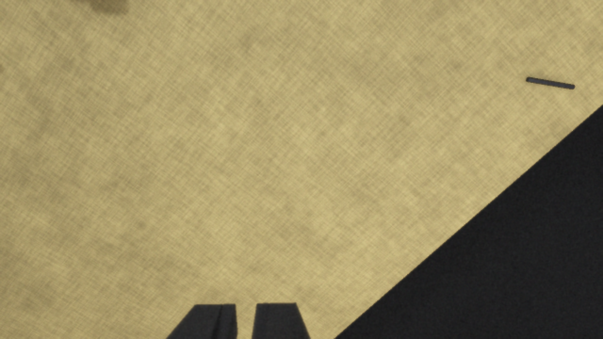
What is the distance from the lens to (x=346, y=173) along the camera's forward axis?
0.41m

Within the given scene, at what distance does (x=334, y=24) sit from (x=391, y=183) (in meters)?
0.16

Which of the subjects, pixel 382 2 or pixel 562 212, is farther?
pixel 562 212

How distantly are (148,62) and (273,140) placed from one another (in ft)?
0.42

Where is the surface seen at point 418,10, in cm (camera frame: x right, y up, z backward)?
(9.8, 13.2, -35.5)

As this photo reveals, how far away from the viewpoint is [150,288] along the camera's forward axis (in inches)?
17.92

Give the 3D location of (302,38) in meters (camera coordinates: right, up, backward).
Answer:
(0.001, 0.112, -0.362)

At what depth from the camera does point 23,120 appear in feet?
1.26

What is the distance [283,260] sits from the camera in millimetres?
445

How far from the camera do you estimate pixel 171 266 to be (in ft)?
1.46

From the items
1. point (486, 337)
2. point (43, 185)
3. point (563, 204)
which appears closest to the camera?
point (43, 185)

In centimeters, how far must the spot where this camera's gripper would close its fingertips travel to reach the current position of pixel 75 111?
37.1

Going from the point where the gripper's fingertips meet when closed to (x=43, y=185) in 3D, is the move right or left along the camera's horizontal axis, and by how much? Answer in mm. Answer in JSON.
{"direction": "left", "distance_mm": 237}

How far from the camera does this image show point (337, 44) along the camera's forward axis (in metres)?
0.36

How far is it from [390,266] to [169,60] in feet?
0.98

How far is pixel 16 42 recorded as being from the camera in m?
0.36

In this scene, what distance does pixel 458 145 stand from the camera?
1.313 feet

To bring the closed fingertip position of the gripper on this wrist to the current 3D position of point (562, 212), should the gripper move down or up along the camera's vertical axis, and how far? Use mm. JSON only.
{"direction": "down", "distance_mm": 44}

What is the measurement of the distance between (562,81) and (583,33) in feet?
0.14

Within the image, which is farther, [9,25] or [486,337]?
[486,337]

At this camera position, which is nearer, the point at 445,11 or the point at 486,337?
the point at 445,11

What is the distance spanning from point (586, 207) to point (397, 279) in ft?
1.35

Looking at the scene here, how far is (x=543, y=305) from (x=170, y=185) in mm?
556

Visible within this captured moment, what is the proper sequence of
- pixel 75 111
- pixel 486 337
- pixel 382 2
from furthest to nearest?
pixel 486 337
pixel 75 111
pixel 382 2

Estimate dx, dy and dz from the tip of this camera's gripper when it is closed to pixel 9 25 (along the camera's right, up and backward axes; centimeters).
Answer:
(-23.3, 14.6, -27.9)

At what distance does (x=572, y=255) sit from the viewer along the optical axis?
638 millimetres

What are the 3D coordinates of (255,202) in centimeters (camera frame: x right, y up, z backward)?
(-4.5, -3.3, -41.9)
